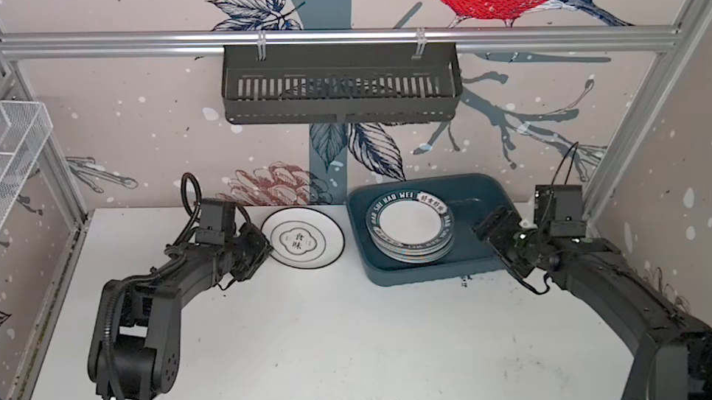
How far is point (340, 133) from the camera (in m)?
1.129
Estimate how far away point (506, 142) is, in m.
1.144
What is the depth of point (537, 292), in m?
0.814
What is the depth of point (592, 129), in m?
1.100
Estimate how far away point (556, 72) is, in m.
1.022
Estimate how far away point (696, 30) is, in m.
0.910
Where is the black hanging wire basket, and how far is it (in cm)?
(306, 84), 107.5 cm
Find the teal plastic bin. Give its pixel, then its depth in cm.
(381, 268), 107.6 cm
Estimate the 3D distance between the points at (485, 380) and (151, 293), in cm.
61.6
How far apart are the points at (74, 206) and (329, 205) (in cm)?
58.7
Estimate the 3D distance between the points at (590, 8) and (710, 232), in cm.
42.8
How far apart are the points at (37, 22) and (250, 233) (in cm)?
51.7
